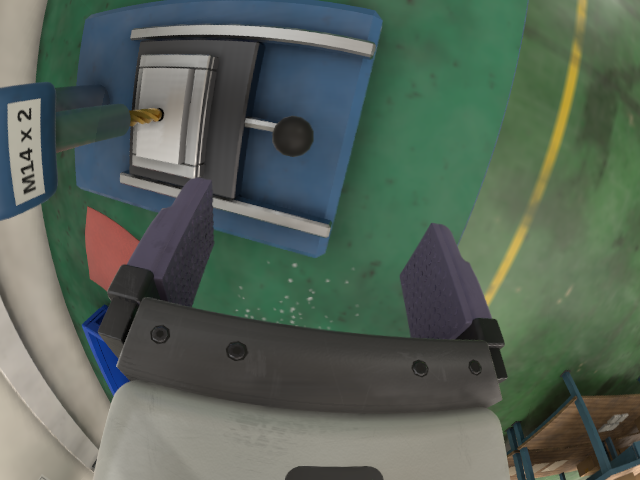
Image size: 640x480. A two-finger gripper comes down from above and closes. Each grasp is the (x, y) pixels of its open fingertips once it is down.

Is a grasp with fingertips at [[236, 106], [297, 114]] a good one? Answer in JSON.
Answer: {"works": false, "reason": "finger_hits_object"}

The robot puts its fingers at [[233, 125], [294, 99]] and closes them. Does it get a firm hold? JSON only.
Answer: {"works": false, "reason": "slips"}

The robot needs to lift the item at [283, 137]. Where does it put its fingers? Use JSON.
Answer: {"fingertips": [[269, 133], [331, 135]]}

